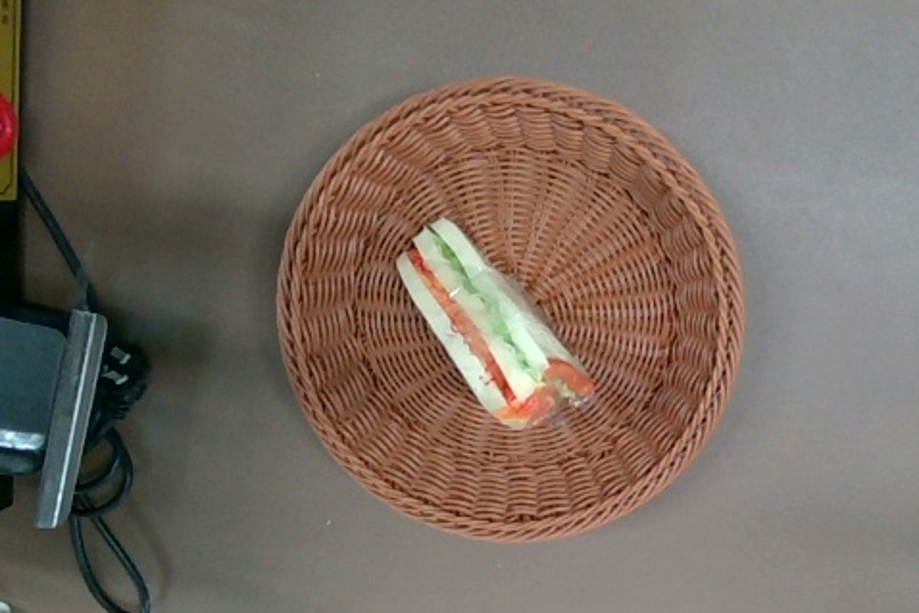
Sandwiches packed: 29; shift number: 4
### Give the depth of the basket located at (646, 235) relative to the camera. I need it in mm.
The basket located at (646, 235) sits about 492 mm away.

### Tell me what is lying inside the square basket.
The basket is round; it holds a sandwich.

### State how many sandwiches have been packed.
29 sandwiches

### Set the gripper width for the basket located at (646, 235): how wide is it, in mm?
292 mm or so.

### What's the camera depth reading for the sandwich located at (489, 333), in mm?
Maybe 422 mm.

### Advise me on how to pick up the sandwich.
Grip it gently across its narrow sides, without squashing it.

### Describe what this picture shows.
A wrapped sandwich lies in a round brown wicker basket on a grayish-brown surface, with a black cable and some equipment at the left edge.

